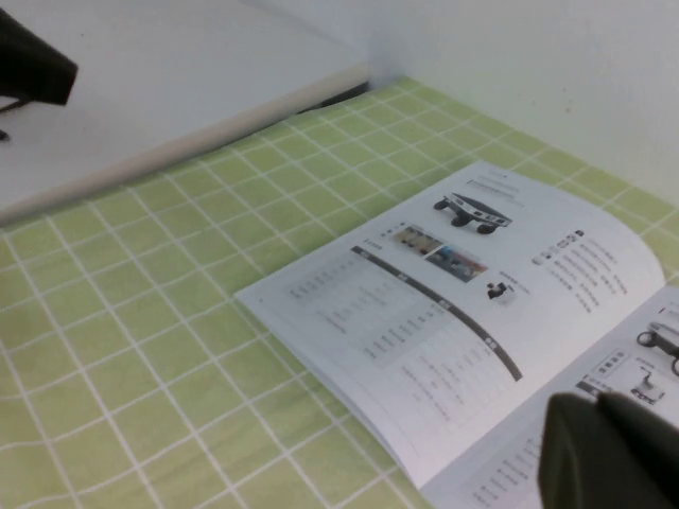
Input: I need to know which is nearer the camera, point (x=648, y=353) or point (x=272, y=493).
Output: point (x=272, y=493)
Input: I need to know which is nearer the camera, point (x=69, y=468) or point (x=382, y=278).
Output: point (x=69, y=468)
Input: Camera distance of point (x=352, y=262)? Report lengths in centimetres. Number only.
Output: 54
